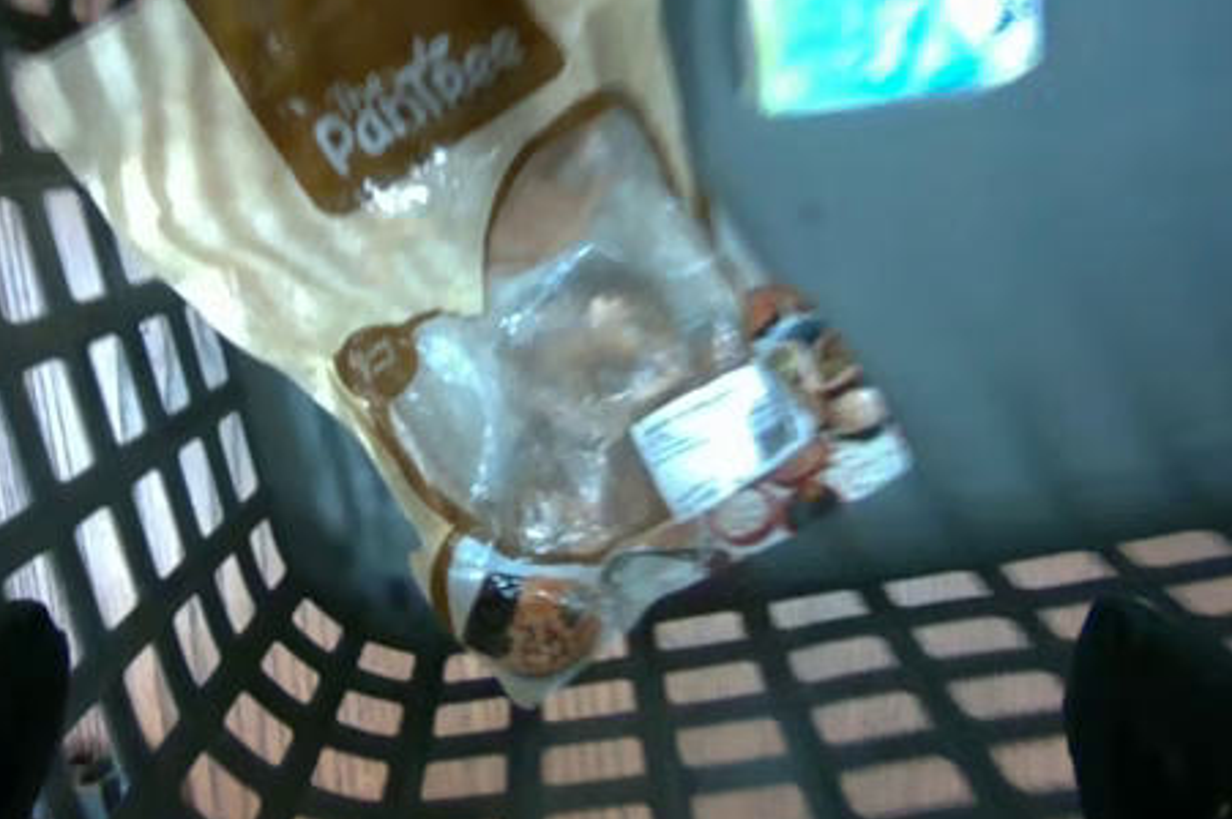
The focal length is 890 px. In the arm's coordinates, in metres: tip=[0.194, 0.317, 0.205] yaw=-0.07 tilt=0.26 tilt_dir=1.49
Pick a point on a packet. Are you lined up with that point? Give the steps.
Packet: pixel (361, 124)
Spot straight below the gripper: (535, 350)
Gap right in the picture ≈ -0.041 m
Gap up in the picture ≈ 0.061 m
Picture right, in the arm's axes = (cos(yaw), sin(yaw)) = (cos(-0.07), sin(-0.07)) = (0.998, -0.070)
Picture up, in the arm's axes = (-sin(yaw), cos(yaw)) = (0.070, 0.998)
Move = gap right × picture right + gap up × picture up = -0.041 × (0.998, -0.070) + 0.061 × (0.070, 0.998) = (-0.037, 0.064) m
Target = tip + move = (0.194, 0.317) + (-0.037, 0.064) = (0.157, 0.381) m
Length of the move = √((-0.037)² + 0.064²) = 0.074 m
Lined up (within 0.02 m)? 0.074 ≥ 0.02, so no
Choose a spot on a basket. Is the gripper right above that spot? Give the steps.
Basket: pixel (1096, 252)
Spot straight below the gripper: (535, 350)
Gap right in the picture ≈ 0.172 m
Gap up in the picture ≈ 0.027 m
Picture right, in the arm's axes = (cos(yaw), sin(yaw)) = (cos(-0.07), sin(-0.07)) = (0.998, -0.070)
Picture up, in the arm's axes = (-sin(yaw), cos(yaw)) = (0.070, 0.998)
Move = gap right × picture right + gap up × picture up = 0.172 × (0.998, -0.070) + 0.027 × (0.070, 0.998) = (0.174, 0.015) m
Target = tip + move = (0.194, 0.317) + (0.174, 0.015) = (0.368, 0.332) m
Length of the move = √(0.174² + 0.015²) = 0.175 m
Lined up (within 0.02 m)? 0.175 ≥ 0.02, so no
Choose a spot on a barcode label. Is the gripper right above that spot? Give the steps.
Barcode label: pixel (714, 443)
Spot straight below the gripper: (535, 350)
Gap right in the picture ≈ 0.051 m
Gap up in the picture ≈ -0.026 m
Picture right, in the arm's axes = (cos(yaw), sin(yaw)) = (cos(-0.07), sin(-0.07)) = (0.998, -0.070)
Picture up, in the arm's axes = (-sin(yaw), cos(yaw)) = (0.070, 0.998)
Move = gap right × picture right + gap up × picture up = 0.051 × (0.998, -0.070) + (-0.026) × (0.070, 0.998) = (0.049, -0.030) m
Target = tip + move = (0.194, 0.317) + (0.049, -0.030) = (0.243, 0.287) m
Length of the move = √(0.049² + (-0.030)²) = 0.057 m
Lined up (within 0.02 m)? 0.057 ≥ 0.02, so no
